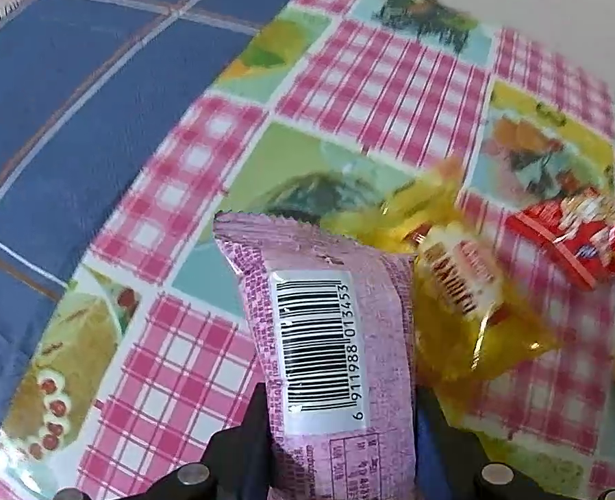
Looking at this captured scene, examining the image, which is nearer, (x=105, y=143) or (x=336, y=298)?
(x=336, y=298)

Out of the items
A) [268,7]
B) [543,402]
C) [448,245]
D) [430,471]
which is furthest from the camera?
[268,7]

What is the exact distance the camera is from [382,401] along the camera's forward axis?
94mm

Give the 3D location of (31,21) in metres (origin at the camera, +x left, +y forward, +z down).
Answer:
(0.271, 0.300, -0.227)

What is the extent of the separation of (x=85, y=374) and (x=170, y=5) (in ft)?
0.991

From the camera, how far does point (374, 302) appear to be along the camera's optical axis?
0.333 ft

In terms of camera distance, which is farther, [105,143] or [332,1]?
[332,1]

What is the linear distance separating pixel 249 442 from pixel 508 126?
0.272m

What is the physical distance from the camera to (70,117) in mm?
244

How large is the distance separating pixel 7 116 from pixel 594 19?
495 mm

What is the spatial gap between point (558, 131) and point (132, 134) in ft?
0.985

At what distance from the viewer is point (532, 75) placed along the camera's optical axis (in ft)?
0.976

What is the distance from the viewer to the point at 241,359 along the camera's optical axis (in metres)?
0.185

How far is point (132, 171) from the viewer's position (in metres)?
0.227

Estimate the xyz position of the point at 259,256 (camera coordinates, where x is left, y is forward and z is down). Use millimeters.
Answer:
(12, 101, 1)

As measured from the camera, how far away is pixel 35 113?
0.245 m

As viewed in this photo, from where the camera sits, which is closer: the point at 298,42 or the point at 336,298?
the point at 336,298

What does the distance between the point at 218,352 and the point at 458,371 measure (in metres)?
0.106

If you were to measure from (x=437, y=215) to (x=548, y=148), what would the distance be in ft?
0.540

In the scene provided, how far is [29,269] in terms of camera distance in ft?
0.637

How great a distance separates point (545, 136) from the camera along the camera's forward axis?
267 mm

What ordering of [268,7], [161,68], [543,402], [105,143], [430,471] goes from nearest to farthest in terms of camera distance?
[430,471] < [543,402] < [105,143] < [161,68] < [268,7]

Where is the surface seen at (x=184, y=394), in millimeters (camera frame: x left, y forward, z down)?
(56, 176, 64)
